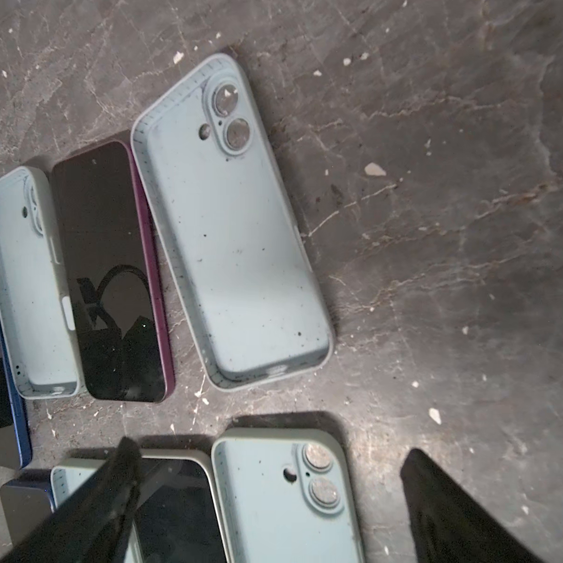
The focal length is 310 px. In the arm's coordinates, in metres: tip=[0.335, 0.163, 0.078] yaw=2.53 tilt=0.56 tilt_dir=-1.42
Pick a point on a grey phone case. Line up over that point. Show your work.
Grey phone case: pixel (221, 209)
Spot straight below the gripper: (322, 379)
Offset right in the picture: about -0.055 m
Offset up in the picture: about 0.081 m
Picture right, in the arm's axes = (cos(yaw), sin(yaw)) = (cos(2.53), sin(2.53)) = (-0.819, 0.574)
Picture up, in the arm's axes = (-sin(yaw), cos(yaw)) = (-0.574, -0.819)
Move = offset right * picture right + offset up * picture up = -0.055 * (-0.819, 0.574) + 0.081 * (-0.574, -0.819) = (-0.001, -0.098) m
Target = tip + move = (0.335, 0.163) + (-0.001, -0.098) = (0.334, 0.065) m
Distance to move = sqrt((-0.001)^2 + (-0.098)^2) = 0.098 m
Lined up before moving (within 0.02 m)? 0.098 >= 0.02, so no
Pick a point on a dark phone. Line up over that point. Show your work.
Dark phone: pixel (105, 227)
Spot straight below the gripper: (322, 379)
Offset right in the picture: about -0.134 m
Offset up in the picture: about 0.074 m
Picture right, in the arm's axes = (cos(yaw), sin(yaw)) = (cos(2.53), sin(2.53)) = (-0.819, 0.574)
Picture up, in the arm's axes = (-sin(yaw), cos(yaw)) = (-0.574, -0.819)
Move = offset right * picture right + offset up * picture up = -0.134 * (-0.819, 0.574) + 0.074 * (-0.574, -0.819) = (0.067, -0.138) m
Target = tip + move = (0.335, 0.163) + (0.067, -0.138) = (0.402, 0.025) m
Distance to move = sqrt(0.067^2 + (-0.138)^2) = 0.153 m
Lined up before moving (within 0.02 m)? 0.153 >= 0.02, so no
